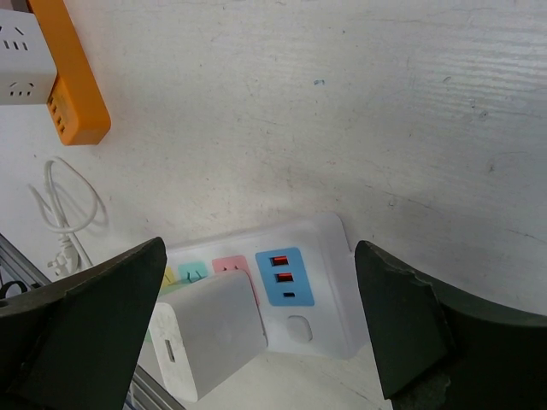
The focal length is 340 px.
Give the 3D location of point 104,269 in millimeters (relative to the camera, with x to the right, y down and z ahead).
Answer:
(-53, 19, 104)

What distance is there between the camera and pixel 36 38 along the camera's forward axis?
29.0 centimetres

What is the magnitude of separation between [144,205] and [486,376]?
30.9cm

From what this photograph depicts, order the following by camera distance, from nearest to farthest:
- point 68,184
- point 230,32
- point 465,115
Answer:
point 465,115
point 230,32
point 68,184

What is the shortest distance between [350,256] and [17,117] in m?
0.521

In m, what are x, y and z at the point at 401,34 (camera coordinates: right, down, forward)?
(0.060, -0.083, 0.156)

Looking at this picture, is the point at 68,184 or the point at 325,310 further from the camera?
the point at 68,184

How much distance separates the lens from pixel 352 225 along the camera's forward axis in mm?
194

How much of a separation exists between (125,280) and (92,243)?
35.0 cm

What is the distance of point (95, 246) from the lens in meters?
0.409

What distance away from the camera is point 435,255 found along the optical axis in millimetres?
169

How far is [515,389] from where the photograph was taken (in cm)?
5.5

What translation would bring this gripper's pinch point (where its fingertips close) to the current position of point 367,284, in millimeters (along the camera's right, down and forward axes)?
(42, 12, -21)

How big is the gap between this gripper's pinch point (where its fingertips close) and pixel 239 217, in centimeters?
10.0

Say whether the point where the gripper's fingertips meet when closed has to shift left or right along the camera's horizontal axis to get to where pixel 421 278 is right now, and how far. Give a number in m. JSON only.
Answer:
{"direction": "right", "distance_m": 0.050}

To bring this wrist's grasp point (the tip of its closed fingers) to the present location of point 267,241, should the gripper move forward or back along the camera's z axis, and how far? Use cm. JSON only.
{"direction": "forward", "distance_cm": 4.5}

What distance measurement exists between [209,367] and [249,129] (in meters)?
0.146

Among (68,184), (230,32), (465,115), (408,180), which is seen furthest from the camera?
(68,184)

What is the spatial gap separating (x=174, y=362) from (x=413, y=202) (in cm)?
15.0

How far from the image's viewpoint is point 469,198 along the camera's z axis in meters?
0.154

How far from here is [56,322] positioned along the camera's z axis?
75 millimetres

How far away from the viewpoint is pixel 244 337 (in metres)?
0.197

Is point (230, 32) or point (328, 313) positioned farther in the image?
point (230, 32)

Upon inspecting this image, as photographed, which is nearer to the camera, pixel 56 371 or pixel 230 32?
pixel 56 371

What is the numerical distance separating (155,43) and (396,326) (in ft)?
0.869

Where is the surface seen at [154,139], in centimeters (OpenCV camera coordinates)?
(-10.3, -6.1, 28.9)

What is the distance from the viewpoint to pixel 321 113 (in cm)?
19.0
